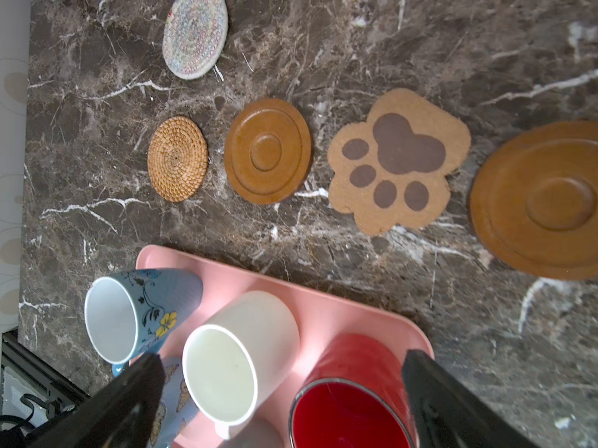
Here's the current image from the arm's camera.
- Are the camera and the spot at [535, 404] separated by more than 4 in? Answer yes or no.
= yes
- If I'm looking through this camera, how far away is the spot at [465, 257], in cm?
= 22.8
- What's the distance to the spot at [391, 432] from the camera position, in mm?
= 230
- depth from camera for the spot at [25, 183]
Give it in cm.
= 47.8
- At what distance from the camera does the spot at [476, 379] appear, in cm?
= 22.8
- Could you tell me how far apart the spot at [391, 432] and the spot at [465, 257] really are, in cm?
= 16.0
